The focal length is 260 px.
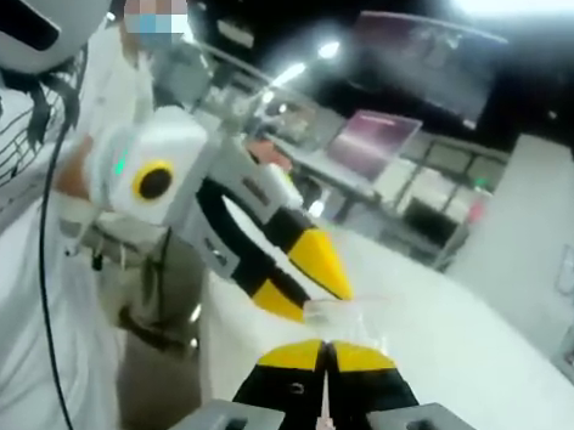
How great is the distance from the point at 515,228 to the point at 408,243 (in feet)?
4.124

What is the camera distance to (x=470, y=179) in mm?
3162

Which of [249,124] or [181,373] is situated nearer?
[181,373]

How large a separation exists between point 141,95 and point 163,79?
13.092 ft

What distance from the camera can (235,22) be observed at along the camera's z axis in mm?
3156

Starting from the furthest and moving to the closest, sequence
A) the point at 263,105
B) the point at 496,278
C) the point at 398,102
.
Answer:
the point at 263,105 > the point at 496,278 > the point at 398,102

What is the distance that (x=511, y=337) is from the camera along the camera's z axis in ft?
1.958

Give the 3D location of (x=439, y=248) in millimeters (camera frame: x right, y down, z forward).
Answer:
(1704, 374, 2522)

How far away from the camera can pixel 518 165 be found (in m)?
1.986

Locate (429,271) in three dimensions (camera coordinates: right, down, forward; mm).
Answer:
(569, 228, 904)

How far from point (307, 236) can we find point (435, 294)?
62.6 centimetres

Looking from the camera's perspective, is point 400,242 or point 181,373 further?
point 400,242

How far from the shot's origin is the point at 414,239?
237.2 centimetres

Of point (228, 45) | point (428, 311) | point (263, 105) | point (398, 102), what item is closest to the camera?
point (428, 311)

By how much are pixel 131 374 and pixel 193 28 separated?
4.791 m

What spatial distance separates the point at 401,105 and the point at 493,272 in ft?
7.947

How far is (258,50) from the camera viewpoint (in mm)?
3639

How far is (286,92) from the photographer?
14.154 feet

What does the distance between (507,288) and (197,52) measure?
5.461m

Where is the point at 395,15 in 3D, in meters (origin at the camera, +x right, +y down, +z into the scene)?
(0.357, -0.728, 0.657)

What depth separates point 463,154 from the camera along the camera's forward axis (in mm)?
3337

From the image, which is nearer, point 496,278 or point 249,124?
point 496,278

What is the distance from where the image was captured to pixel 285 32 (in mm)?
3070
